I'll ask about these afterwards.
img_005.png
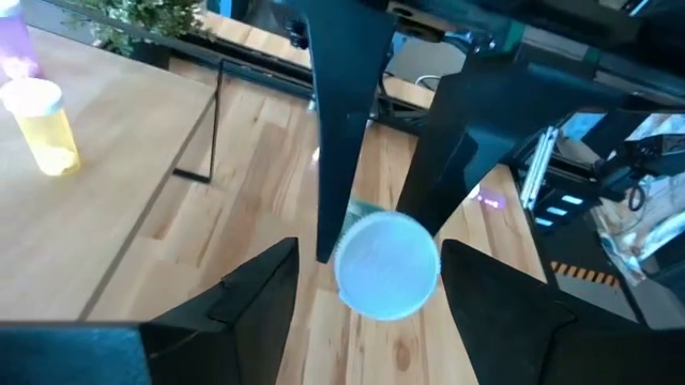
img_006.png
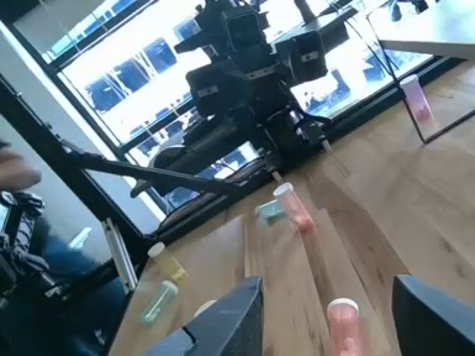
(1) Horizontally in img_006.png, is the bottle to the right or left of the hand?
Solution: right
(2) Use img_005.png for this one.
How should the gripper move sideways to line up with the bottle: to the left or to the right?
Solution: left
